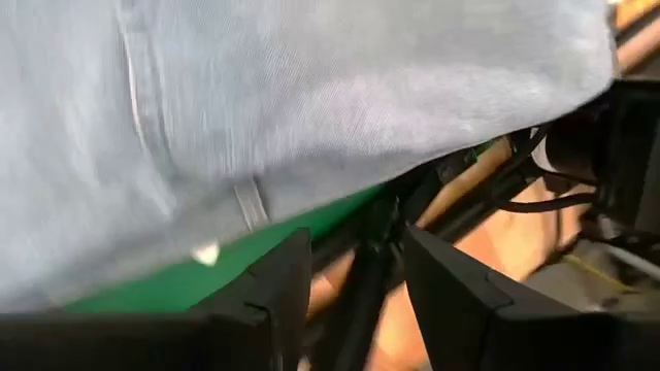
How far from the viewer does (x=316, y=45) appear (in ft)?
0.437

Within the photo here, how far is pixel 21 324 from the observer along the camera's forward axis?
1.37 inches

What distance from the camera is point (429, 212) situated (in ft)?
0.867

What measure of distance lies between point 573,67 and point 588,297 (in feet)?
0.978

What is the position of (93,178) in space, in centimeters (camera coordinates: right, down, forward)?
(-11.9, -0.3, 16.8)

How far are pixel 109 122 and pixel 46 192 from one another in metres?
0.045

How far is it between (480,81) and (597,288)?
325 millimetres

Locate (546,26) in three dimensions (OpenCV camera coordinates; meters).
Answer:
(0.091, -0.067, 0.139)

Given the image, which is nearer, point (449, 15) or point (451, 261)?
point (451, 261)

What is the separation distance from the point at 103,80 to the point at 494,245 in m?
0.322

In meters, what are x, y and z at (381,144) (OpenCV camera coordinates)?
(0.021, -0.017, 0.139)

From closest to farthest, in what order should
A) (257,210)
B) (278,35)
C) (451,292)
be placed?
(451,292)
(278,35)
(257,210)

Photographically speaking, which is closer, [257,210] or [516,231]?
[257,210]

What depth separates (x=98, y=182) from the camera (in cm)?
16.9

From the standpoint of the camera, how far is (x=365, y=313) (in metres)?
0.171

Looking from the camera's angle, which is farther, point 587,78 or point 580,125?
point 580,125

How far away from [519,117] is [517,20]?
4.1 cm

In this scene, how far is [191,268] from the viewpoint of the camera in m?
0.224

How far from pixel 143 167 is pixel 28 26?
7.8 centimetres

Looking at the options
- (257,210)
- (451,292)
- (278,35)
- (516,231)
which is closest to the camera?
(451,292)

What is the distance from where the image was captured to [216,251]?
215 millimetres

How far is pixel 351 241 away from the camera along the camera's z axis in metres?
0.244

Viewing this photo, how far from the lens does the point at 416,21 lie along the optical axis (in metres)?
0.136
